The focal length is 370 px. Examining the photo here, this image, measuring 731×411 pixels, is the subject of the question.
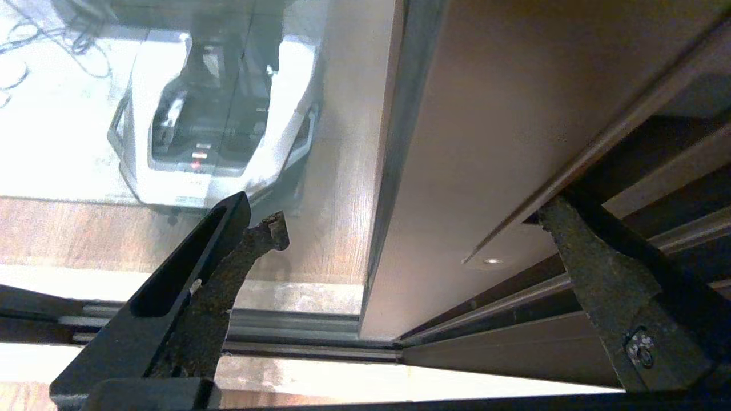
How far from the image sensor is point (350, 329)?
1024mm

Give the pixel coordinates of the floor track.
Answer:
[286, 331]
